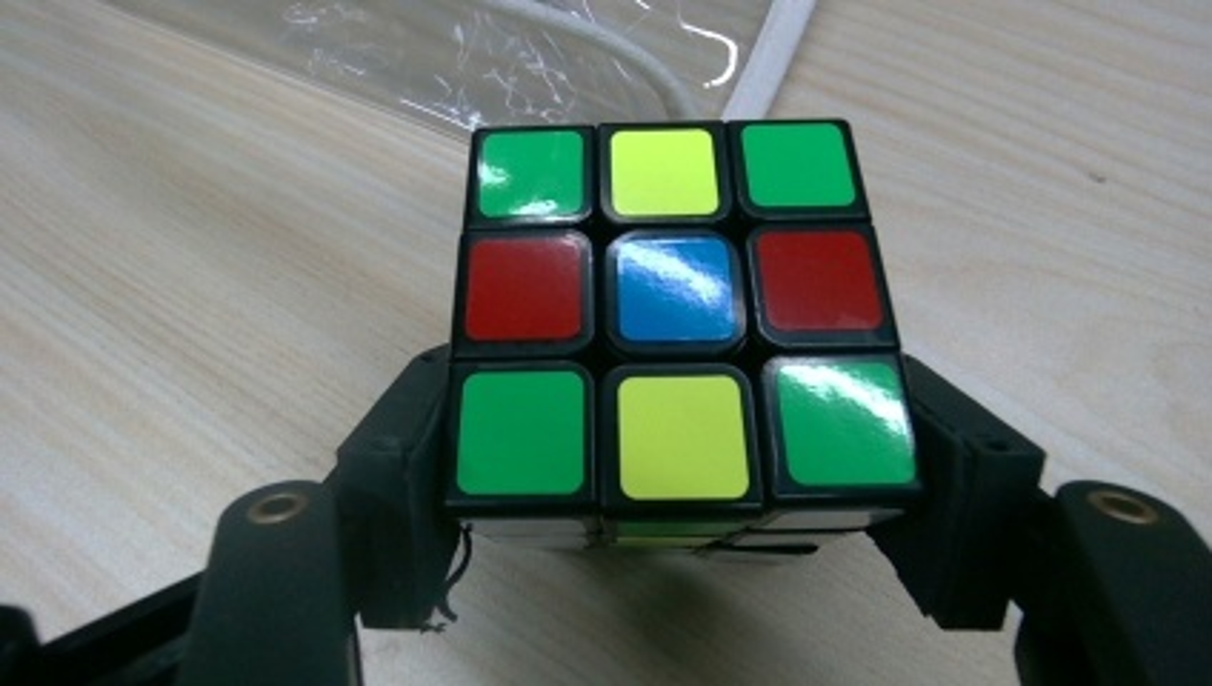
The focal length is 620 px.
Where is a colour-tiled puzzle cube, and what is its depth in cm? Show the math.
Pixel: (678, 407)
Endpoints: (453, 337), (896, 337)
Size in the image = 896 - 453 = 443 px
True size ≈ 4.9 cm
Depth = focal length * true size / size in the image = 620 * 4.9 / 443 = 6.9 cm
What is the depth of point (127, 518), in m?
0.126
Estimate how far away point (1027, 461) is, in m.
0.063
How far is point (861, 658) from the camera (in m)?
0.113
